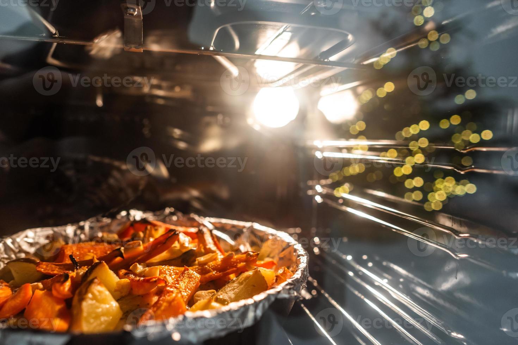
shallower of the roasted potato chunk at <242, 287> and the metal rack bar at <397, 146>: The roasted potato chunk.
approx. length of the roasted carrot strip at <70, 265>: 8.0 cm.
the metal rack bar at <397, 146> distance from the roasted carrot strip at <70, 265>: 35.1 cm.
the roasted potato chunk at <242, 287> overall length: 4.6 cm.
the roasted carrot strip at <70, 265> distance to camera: 36.1 cm.
